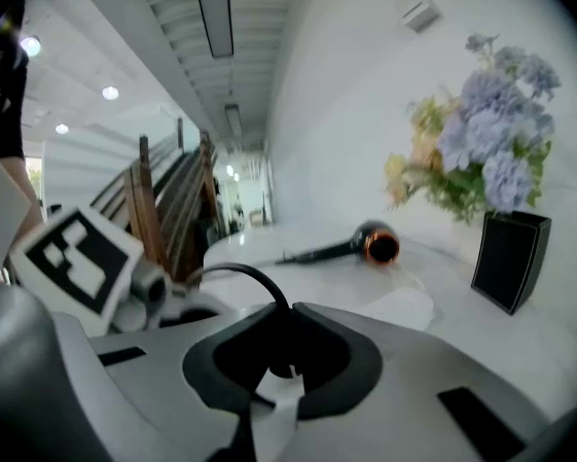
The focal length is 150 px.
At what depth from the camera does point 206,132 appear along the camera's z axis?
2702 mm

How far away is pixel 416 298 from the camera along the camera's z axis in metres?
0.157

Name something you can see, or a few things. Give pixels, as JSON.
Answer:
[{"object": "black vase", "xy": [509, 259]}]

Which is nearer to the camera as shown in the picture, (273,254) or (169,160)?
(273,254)

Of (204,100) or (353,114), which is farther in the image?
(204,100)

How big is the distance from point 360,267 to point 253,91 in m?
2.975

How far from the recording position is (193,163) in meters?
2.310

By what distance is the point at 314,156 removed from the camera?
979 millimetres

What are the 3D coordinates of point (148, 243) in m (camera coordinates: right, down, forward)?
(-1.113, 0.108, 0.986)

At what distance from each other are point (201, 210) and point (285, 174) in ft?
6.578

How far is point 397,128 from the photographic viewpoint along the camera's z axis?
0.336 m

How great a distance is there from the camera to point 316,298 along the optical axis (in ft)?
0.762

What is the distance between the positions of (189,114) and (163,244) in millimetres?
2345

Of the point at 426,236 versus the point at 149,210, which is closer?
the point at 426,236

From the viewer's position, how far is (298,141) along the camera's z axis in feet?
4.005

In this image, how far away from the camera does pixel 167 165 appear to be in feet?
11.026

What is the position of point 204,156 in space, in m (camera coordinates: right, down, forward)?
(-1.728, -1.511, 2.750)

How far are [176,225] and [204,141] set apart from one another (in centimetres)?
209.2
